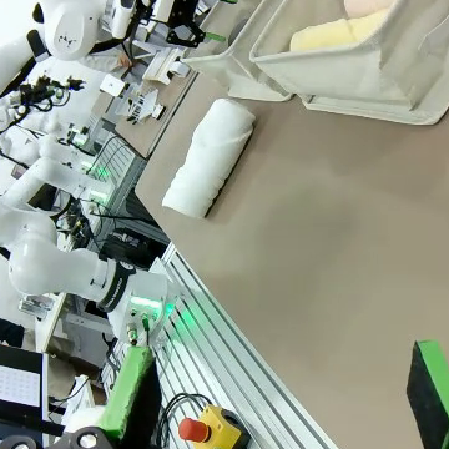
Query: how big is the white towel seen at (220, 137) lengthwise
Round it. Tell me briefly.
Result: The overall length of the white towel seen at (220, 137) works out to 8 inches.
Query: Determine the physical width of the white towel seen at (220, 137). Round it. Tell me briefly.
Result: The physical width of the white towel seen at (220, 137) comes out to 3 inches.
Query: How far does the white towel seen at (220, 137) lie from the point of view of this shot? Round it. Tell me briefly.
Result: In camera coordinates, the white towel seen at (220, 137) has a depth of 29 inches.
